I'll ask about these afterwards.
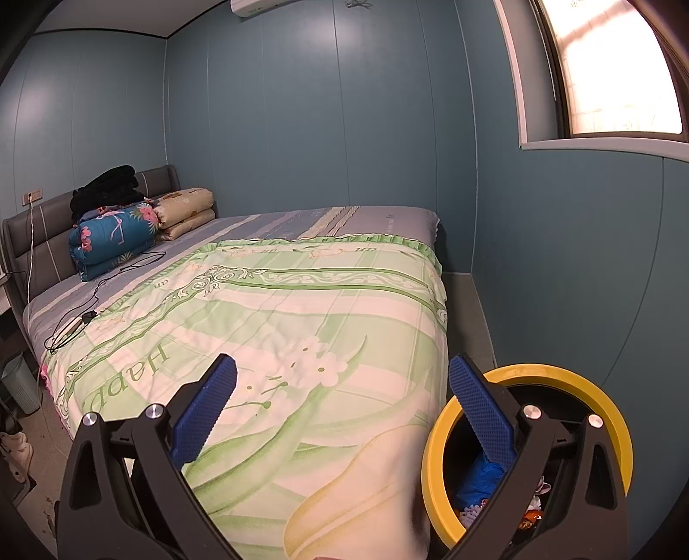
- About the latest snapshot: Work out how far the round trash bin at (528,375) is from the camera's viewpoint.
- 267 mm or so.
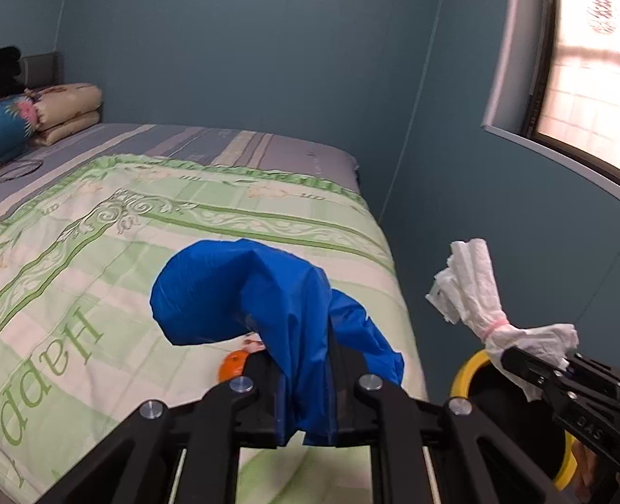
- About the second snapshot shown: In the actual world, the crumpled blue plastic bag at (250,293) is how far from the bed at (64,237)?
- About 600 mm, straight-line.
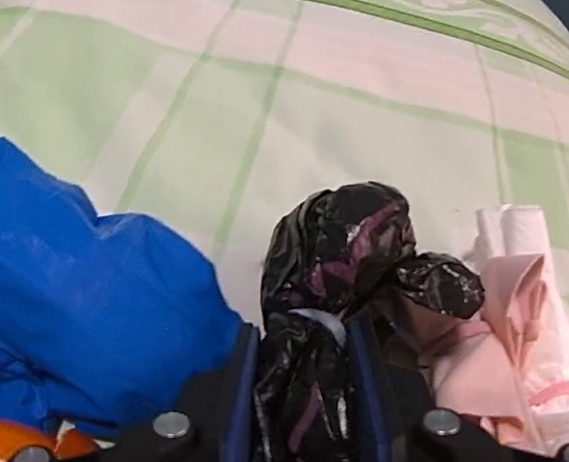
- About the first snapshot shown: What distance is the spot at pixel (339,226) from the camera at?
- That's 1291 mm.
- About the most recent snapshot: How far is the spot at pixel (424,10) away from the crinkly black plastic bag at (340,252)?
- Approximately 281 mm.
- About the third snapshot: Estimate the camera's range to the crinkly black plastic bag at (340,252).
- Approximately 110 mm.
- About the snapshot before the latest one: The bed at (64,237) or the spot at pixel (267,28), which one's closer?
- The bed at (64,237).
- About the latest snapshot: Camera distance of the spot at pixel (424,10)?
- 312 mm or so.
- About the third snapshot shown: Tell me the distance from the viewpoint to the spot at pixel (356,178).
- 212 mm or so.
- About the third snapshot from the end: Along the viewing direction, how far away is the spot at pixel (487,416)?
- Roughly 73 mm from the viewpoint.
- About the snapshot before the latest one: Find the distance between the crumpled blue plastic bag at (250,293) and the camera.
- It's about 98 mm away.
